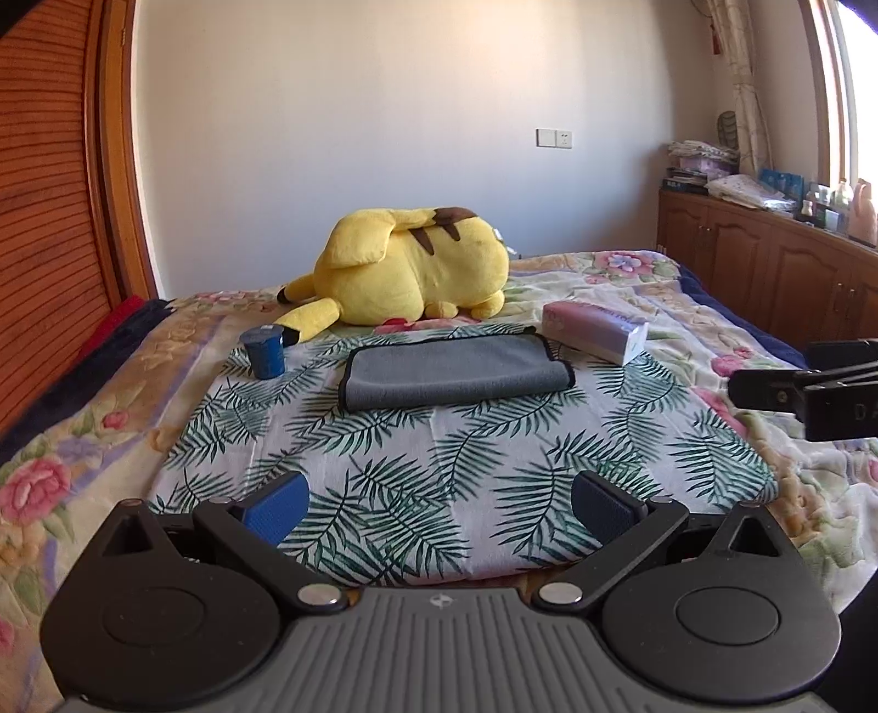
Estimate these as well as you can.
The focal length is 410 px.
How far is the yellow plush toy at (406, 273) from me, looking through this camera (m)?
around 0.729 m
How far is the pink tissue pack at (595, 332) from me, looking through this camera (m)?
around 0.565 m
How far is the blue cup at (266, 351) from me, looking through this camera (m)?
around 0.531 m
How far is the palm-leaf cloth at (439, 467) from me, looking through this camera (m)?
around 0.386 m
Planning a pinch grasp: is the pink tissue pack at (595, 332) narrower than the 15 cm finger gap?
yes
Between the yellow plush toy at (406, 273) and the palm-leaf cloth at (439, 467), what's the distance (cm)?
around 44.5 cm
